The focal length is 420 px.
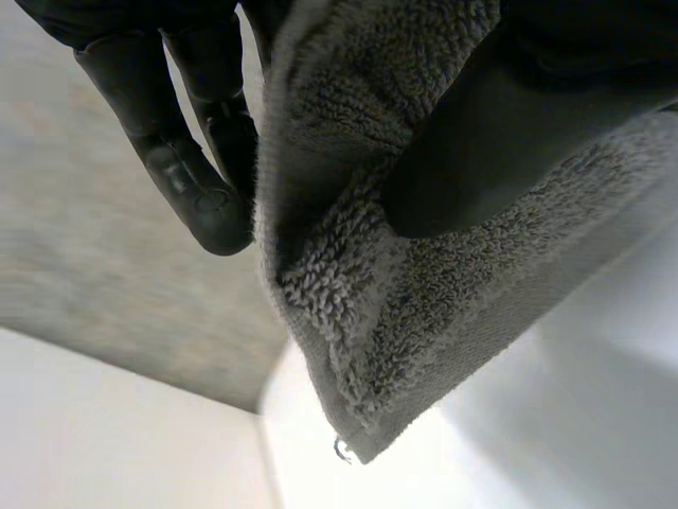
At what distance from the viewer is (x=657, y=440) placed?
204mm

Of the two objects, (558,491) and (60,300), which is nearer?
(558,491)

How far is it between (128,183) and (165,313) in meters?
0.193

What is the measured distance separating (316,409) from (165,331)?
0.267 metres

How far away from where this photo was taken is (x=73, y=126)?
53.4 cm

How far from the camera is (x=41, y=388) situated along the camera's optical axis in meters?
0.489

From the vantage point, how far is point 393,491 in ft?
1.117

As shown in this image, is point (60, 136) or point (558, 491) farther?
point (60, 136)

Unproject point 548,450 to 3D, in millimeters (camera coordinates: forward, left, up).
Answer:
(246, -124, -115)

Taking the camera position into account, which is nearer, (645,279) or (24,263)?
(645,279)

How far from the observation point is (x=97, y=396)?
20.54 inches

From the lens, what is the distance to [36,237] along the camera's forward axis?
1.786 feet

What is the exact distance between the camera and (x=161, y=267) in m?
0.601

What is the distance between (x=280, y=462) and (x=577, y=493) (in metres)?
0.397

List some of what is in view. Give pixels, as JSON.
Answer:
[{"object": "terry towel", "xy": [372, 308]}]

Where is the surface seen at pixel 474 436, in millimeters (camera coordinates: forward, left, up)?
(295, -96, -127)

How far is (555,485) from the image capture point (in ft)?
0.772

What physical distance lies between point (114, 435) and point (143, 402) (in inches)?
3.11
